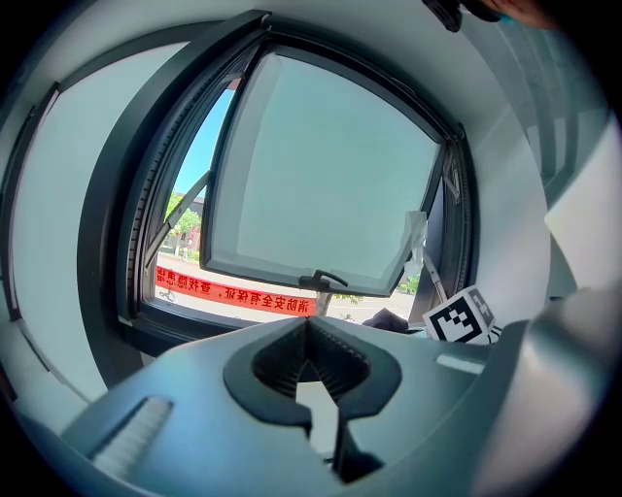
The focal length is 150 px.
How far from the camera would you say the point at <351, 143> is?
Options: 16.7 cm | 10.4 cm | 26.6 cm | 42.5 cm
42.5 cm
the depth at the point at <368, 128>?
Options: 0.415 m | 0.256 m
0.415 m
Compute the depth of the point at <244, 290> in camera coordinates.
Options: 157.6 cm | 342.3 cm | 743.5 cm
342.3 cm
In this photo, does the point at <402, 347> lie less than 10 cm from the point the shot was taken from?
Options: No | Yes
Yes
